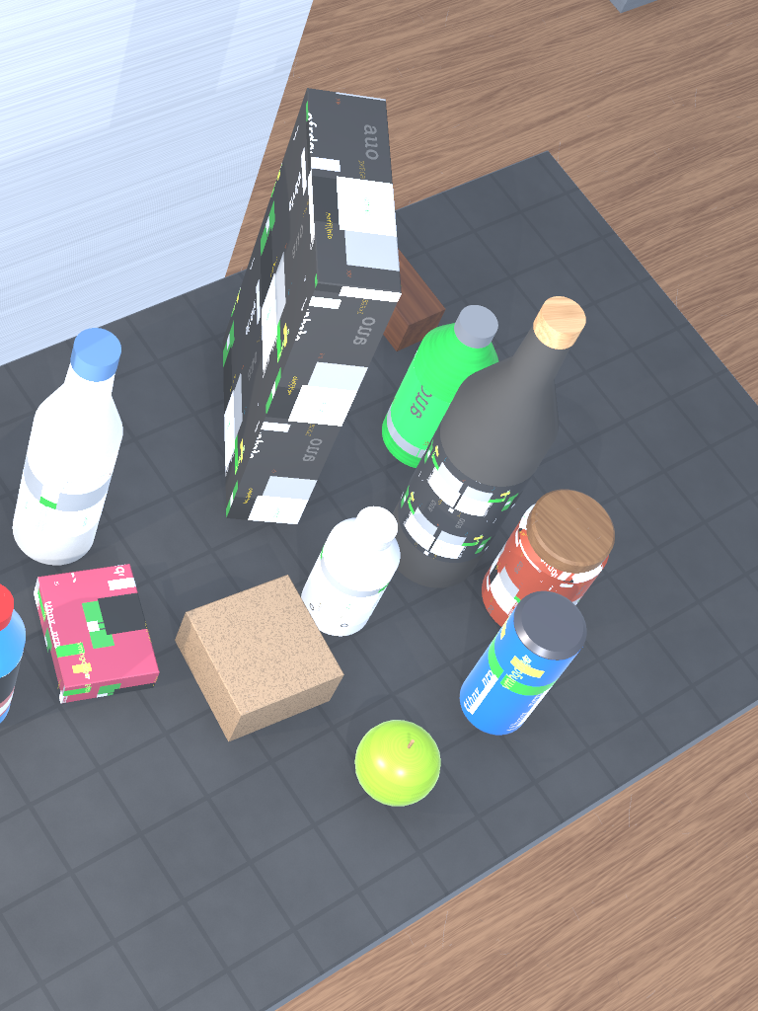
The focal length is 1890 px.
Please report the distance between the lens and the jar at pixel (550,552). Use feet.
4.4 ft
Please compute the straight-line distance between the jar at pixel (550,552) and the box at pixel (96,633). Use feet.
1.1 ft
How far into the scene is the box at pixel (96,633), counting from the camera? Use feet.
4.3 ft
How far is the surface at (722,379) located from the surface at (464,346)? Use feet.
1.1 ft
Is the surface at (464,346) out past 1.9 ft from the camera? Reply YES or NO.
YES
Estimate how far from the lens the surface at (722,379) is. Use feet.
5.3 ft
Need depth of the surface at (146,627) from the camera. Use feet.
4.4 ft
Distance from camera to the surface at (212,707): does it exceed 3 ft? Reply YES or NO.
YES
